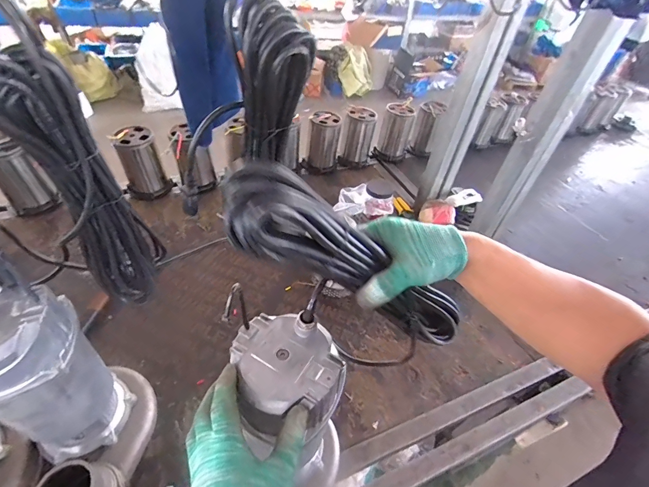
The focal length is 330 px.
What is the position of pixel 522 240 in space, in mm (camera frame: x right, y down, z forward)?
(727, -12, 1228)

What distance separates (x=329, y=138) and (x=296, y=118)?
0.15 m

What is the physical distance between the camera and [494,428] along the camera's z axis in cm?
70.3

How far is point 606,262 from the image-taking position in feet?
3.78

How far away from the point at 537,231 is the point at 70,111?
4.507ft

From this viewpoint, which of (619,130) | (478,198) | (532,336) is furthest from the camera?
(619,130)

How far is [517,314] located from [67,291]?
0.99m

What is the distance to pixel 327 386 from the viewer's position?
0.34 m

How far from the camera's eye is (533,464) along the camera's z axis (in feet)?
4.81

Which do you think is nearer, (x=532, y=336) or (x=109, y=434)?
(x=532, y=336)

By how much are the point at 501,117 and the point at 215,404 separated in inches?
69.67

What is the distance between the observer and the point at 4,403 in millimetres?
368

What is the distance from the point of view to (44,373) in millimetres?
379

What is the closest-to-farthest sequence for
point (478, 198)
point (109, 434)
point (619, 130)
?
point (109, 434) < point (478, 198) < point (619, 130)

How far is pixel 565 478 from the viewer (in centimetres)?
142.4

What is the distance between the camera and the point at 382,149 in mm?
1495

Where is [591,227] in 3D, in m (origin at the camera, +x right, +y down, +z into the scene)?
(1.010, -0.061, 1.264)

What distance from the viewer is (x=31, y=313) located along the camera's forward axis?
365 millimetres

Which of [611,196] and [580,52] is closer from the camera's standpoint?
[580,52]

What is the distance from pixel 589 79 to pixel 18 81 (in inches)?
37.15

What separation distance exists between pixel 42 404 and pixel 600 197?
1.87 metres

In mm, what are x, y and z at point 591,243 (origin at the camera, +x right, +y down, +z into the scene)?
(959, 0, 1202)
